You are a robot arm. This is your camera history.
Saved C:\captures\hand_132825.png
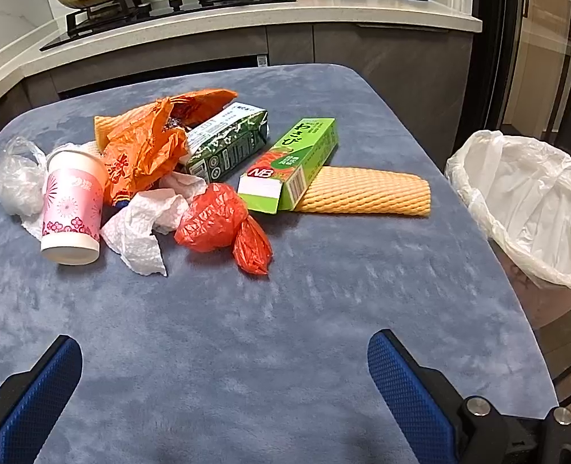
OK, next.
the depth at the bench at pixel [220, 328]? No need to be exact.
Maybe 22 cm.

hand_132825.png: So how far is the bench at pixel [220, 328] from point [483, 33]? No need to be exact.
Estimated: 110 cm.

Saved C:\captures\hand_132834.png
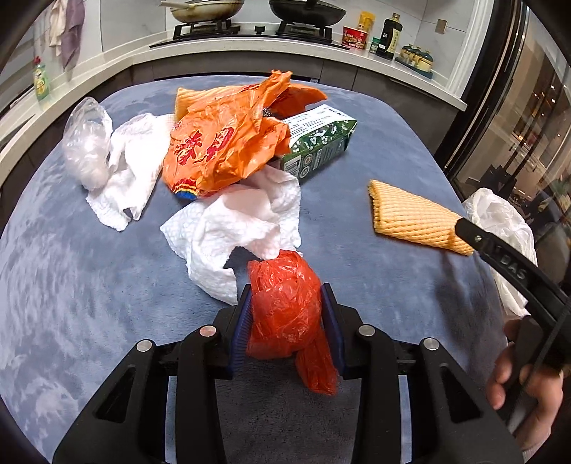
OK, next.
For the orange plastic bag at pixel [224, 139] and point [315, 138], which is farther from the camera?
The farther one is point [315, 138].

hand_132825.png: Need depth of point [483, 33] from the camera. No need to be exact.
I'd say 81 cm.

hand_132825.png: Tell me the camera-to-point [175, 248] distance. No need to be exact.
The camera is 27 cm from point [175, 248].

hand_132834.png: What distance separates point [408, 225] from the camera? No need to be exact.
The depth is 17 cm.

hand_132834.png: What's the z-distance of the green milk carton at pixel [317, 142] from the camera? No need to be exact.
It's roughly 17 cm from the lens.

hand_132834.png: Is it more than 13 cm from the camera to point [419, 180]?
Yes.

